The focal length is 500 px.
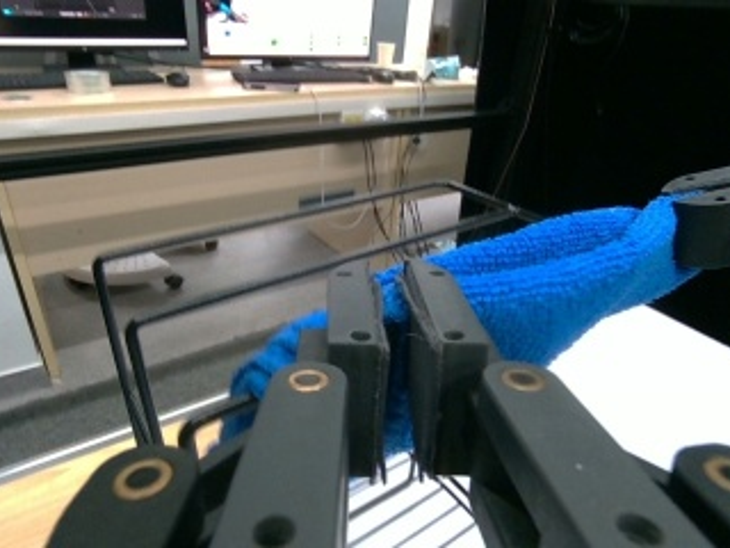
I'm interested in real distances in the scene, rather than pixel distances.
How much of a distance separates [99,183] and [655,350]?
1.223 m

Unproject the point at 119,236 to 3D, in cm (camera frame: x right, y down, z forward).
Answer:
(-65.9, -10.1, 129.0)

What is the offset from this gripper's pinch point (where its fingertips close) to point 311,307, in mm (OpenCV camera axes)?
(-197, 111, 1657)

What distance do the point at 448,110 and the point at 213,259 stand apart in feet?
3.551

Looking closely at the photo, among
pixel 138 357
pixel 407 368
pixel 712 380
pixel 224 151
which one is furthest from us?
pixel 224 151

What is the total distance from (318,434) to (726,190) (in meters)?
0.159

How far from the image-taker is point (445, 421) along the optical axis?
7.8cm

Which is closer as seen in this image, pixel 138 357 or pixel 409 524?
pixel 138 357

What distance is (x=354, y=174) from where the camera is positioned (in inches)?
65.56

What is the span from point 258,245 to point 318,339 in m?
2.129

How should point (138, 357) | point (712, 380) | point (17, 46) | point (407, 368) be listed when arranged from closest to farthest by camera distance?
point (407, 368) → point (138, 357) → point (712, 380) → point (17, 46)

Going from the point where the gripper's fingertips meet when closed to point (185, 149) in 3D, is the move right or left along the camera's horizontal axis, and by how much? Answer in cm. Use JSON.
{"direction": "left", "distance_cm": 35.7}

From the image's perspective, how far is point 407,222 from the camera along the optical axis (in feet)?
6.374

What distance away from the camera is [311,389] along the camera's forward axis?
0.066 metres

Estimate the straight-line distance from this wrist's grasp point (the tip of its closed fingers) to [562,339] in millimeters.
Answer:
49

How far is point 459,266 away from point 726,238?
91 millimetres

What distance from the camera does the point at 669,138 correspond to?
4.406ft

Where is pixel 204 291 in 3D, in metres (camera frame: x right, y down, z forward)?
(-0.596, 0.063, 1.800)

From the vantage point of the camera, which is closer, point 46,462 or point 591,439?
point 591,439

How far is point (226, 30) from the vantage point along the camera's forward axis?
5.084 feet

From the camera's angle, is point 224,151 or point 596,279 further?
point 224,151

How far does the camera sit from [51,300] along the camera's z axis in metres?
1.662

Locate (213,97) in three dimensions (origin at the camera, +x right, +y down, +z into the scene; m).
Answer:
(-0.397, -0.462, 1.268)

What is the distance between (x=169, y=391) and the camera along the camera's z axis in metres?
1.340

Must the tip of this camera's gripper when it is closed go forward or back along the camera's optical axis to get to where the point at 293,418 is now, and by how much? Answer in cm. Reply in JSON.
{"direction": "back", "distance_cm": 5.4}

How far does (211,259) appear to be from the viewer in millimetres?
2013

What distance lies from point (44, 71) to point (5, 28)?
0.472 feet
